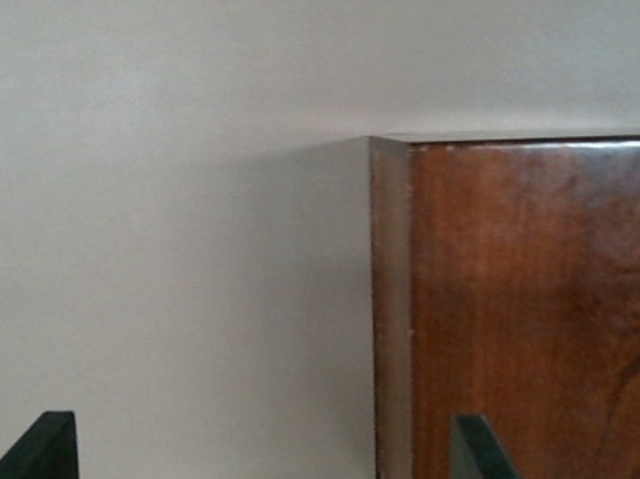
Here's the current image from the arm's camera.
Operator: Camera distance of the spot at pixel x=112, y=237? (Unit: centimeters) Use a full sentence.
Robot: The estimated depth of the spot at pixel x=112, y=237 from the camera is 59.3 cm.
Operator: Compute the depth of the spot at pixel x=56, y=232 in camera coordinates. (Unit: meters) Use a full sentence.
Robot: Relative to the camera, the spot at pixel x=56, y=232 sits at a depth of 0.591 m.
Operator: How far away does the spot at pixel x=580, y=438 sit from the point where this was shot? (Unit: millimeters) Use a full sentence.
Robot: In this image, the depth of the spot at pixel x=580, y=438 is roughly 409 mm.
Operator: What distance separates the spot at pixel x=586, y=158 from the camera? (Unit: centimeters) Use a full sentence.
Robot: Measured from the camera, the spot at pixel x=586, y=158 is 37.8 cm away.
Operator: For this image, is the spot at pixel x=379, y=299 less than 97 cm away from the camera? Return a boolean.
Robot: True
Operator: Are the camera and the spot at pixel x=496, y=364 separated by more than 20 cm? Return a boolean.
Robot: True
